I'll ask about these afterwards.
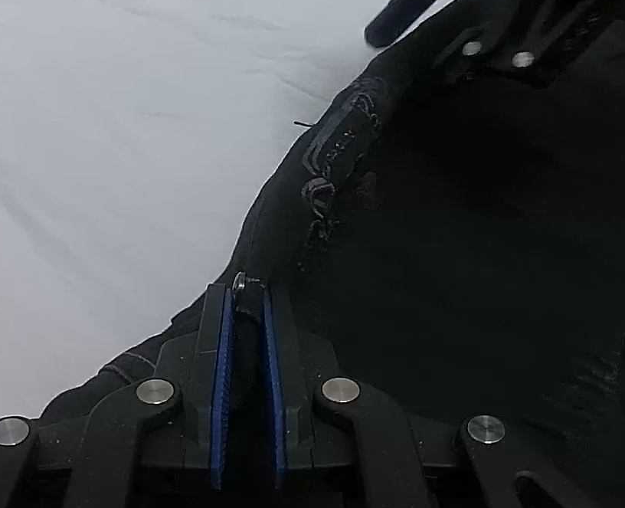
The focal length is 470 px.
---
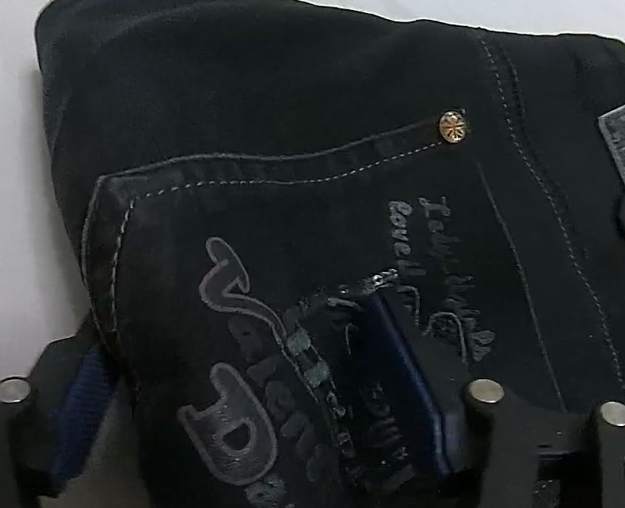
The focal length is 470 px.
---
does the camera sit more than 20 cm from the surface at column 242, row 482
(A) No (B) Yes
A
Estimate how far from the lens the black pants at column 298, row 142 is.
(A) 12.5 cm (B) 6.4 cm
A
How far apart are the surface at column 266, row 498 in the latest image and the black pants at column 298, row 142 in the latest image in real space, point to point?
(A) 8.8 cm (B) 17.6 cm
A
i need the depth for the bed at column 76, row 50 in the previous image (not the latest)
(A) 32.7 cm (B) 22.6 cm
A
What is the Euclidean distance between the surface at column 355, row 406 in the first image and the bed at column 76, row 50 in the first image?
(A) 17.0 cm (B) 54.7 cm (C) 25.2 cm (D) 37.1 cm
D
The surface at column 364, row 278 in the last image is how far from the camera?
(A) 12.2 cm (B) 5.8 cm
A
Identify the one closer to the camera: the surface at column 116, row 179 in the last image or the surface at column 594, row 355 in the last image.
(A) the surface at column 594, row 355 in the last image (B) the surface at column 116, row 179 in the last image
B
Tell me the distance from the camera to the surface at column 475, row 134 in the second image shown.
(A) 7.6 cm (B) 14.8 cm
B
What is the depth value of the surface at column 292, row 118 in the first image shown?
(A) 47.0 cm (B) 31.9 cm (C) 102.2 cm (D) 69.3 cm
B
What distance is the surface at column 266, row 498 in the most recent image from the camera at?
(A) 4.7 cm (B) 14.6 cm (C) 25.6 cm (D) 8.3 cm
D
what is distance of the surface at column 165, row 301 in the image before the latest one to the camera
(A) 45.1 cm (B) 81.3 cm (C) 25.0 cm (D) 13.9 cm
C
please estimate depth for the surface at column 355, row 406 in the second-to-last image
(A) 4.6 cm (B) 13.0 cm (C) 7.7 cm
C
